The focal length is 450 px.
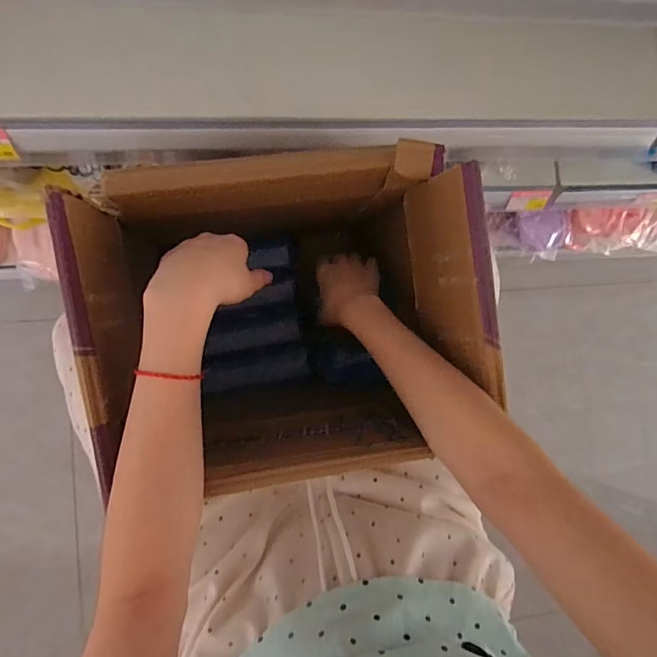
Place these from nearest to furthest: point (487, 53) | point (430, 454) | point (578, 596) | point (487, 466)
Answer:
1. point (578, 596)
2. point (487, 466)
3. point (430, 454)
4. point (487, 53)

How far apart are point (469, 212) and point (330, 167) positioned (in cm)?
12.9

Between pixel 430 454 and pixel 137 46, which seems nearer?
pixel 430 454

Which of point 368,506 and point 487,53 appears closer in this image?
point 368,506

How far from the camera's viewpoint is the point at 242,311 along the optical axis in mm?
601

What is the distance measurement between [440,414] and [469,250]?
0.420 feet

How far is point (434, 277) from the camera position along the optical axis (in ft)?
1.32

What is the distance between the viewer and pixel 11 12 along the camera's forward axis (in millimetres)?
435

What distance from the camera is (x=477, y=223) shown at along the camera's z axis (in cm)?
33.7

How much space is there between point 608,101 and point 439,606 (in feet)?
2.15

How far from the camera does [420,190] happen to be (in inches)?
15.59

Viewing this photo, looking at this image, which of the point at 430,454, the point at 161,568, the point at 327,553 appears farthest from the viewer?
the point at 327,553

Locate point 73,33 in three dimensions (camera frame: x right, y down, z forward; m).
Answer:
(-0.272, -0.315, 0.476)

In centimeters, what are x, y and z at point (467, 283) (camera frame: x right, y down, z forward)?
(11.1, -3.6, 35.5)

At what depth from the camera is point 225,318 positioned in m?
0.59

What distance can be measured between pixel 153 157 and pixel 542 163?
23.39 inches

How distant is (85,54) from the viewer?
1.612ft

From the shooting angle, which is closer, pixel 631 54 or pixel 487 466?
pixel 487 466

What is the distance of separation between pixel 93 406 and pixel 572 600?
1.010ft

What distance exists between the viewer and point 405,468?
1.621 feet

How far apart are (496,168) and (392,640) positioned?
0.64 meters

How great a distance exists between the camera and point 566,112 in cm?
64.4

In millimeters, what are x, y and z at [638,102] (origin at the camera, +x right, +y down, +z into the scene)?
(401, -292, 578)
